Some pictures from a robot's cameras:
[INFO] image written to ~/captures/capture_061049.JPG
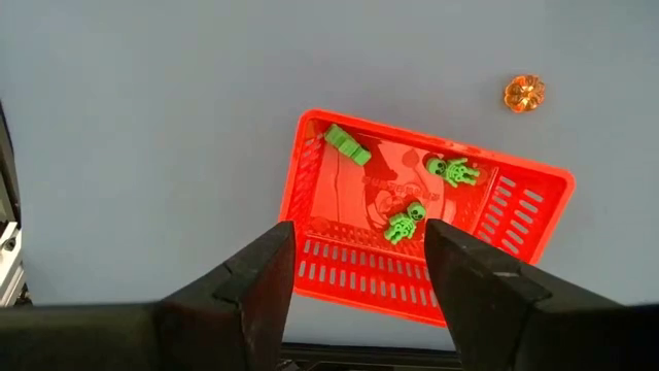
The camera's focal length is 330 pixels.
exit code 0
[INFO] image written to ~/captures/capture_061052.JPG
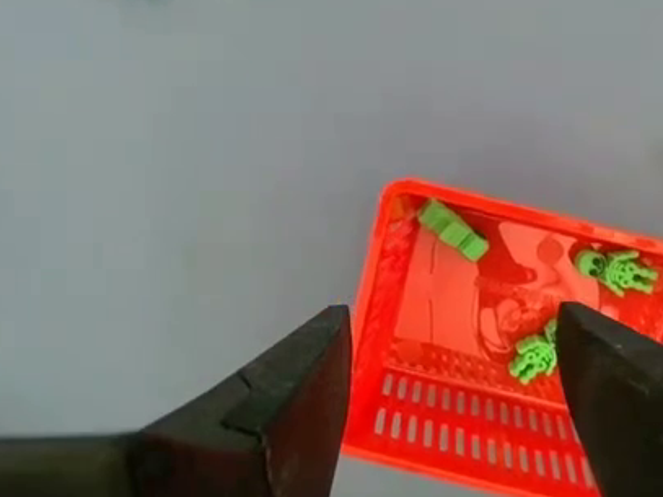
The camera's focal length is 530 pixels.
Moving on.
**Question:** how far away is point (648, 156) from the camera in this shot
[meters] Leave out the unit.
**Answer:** 0.206

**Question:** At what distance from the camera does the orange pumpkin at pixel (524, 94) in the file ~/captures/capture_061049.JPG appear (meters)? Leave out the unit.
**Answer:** 0.208

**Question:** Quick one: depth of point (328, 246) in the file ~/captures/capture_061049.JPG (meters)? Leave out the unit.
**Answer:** 0.246

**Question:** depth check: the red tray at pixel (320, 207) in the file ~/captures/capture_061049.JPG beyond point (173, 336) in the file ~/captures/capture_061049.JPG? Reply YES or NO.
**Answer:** YES

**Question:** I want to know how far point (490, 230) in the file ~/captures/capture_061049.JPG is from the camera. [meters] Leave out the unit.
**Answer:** 0.227

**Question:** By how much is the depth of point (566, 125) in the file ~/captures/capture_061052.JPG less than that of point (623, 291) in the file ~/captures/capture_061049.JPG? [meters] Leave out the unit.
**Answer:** 0.042

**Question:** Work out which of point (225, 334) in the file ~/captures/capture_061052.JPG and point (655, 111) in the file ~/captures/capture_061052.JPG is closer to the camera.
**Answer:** point (655, 111) in the file ~/captures/capture_061052.JPG

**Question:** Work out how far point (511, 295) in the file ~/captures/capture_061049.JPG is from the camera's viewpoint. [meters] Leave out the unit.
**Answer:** 0.065

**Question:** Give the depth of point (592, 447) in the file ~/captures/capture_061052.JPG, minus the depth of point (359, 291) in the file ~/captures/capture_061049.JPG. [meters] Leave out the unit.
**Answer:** -0.128

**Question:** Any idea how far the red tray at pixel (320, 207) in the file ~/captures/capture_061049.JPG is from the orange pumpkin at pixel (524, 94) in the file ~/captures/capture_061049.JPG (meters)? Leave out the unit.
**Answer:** 0.153

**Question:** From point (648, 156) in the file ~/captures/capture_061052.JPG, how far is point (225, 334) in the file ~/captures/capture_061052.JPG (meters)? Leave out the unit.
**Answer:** 0.210

